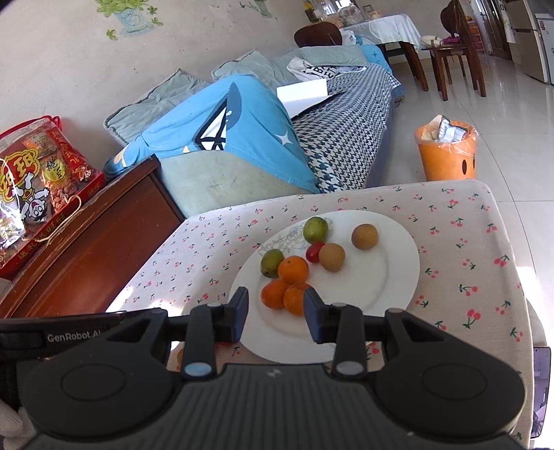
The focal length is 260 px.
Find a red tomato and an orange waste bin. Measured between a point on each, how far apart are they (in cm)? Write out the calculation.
Red tomato: pixel (314, 251), depth: about 27.3 cm
Orange waste bin: pixel (447, 156), depth: about 53.9 cm
Difference in the image plane: about 46.5 cm
Depth difference = 53.9 - 27.3 = 26.6 cm
Total distance = sqrt(difference in the image plane^2 + depth difference^2) = sqrt(46.5^2 + 26.6^2) = 53.6 cm
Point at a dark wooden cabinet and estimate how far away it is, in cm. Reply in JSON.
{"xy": [87, 249], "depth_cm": 38.4}
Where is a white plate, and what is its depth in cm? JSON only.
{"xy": [381, 279], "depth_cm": 22.0}
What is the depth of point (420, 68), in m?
1.655
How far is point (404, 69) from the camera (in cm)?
255.4
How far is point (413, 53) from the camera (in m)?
1.576
